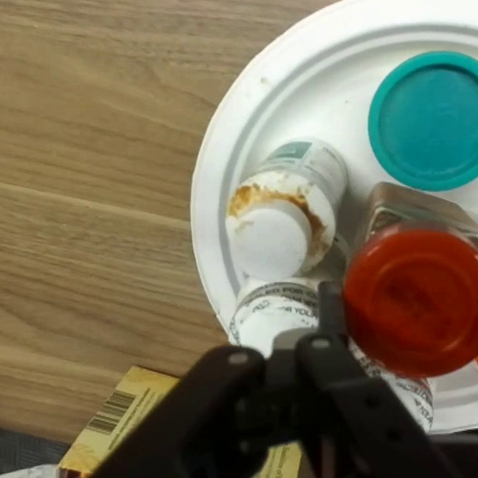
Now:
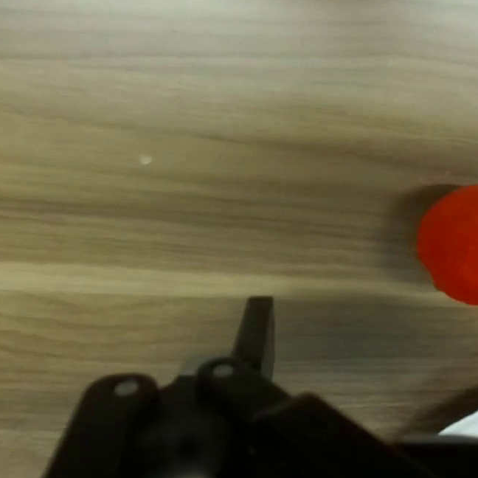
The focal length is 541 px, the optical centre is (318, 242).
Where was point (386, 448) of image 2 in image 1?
on the gripper
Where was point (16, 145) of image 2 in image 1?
out of view
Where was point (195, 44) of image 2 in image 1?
out of view
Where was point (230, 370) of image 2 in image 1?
on the gripper
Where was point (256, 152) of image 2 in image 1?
out of view
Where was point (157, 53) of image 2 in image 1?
out of view
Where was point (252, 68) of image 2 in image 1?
out of view
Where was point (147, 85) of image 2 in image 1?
out of view
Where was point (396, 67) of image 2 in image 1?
out of view
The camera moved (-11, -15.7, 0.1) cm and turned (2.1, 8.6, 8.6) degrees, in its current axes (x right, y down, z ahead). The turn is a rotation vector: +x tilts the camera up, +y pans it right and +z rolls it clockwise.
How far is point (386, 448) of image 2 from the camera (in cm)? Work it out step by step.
In image 1: it moves with the camera, so can't triangulate
Estimated depth ≈ 8.6 cm
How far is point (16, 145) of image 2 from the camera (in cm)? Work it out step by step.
In image 1: out of view, so can't triangulate
Estimated depth ≈ 19.6 cm
